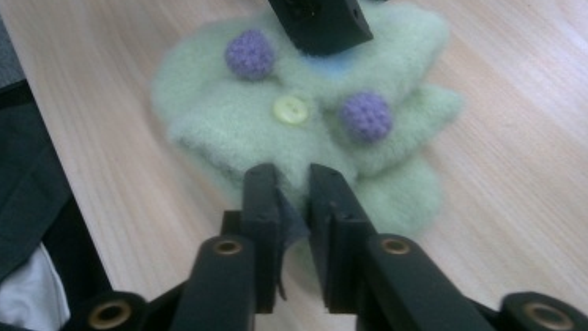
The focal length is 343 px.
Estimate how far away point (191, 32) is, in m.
0.17
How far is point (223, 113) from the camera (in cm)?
10.2
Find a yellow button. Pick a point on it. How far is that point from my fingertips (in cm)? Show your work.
Where the fingertips would meet: at (284, 194), depth: about 11.2 cm
Yellow button: at (289, 107), depth: about 10.0 cm
Forward = object depth - fingertip depth = 10.0 - 11.2 = -1.2 cm
Right of the fingertips: about 0.0 cm
Down from the fingertips: about -2.6 cm
Straight-line distance = sqrt(forward^2 + right^2 + down^2) = sqrt((-1.2)^2 + 0.0^2 + (-2.6)^2) = 2.9 cm
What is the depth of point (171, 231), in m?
0.13
